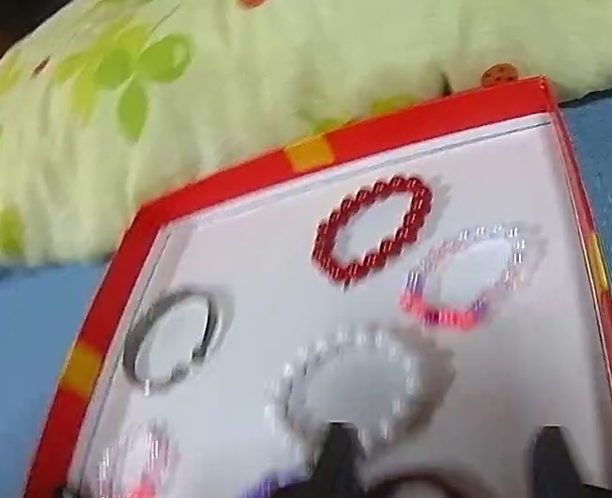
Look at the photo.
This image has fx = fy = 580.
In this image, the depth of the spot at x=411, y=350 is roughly 22 cm.
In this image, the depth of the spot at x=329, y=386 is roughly 23 cm.
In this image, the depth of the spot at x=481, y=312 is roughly 22 cm.
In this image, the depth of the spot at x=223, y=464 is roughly 23 cm.
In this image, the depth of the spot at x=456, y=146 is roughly 29 cm.
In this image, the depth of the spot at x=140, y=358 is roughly 31 cm.
